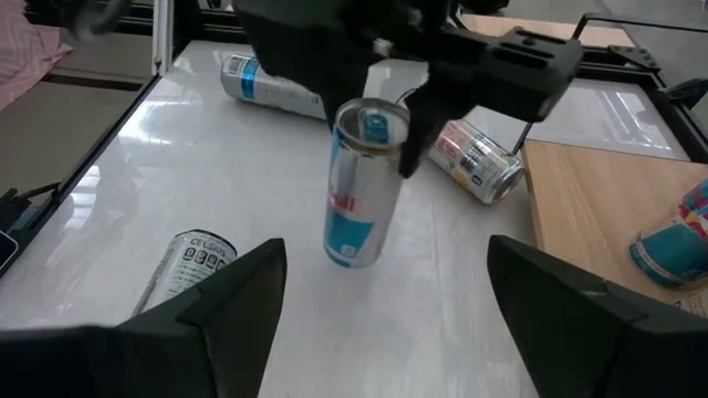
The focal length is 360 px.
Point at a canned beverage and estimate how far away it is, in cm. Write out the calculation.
Position in the image: (355, 189)
Edges: (329, 180), (400, 186)
Size in pixels = √((400 − 329)² + (186 − 180)²) = 71 px
Actual size ≈ 4.9 cm
Distance = focal length × actual size ÷ size in pixels = 360 × 4.9 ÷ 71 = 24.8 cm
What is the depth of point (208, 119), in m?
0.463
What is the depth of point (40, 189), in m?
0.364
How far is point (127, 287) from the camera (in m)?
0.316
